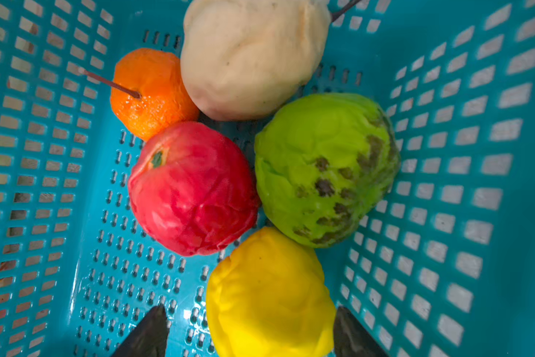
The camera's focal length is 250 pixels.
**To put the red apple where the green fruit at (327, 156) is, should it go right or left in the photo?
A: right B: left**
A

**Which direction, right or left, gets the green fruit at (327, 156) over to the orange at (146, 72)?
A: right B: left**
B

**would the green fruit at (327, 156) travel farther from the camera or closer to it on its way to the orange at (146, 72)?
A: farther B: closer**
A

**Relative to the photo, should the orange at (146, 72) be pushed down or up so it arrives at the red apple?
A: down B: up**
A

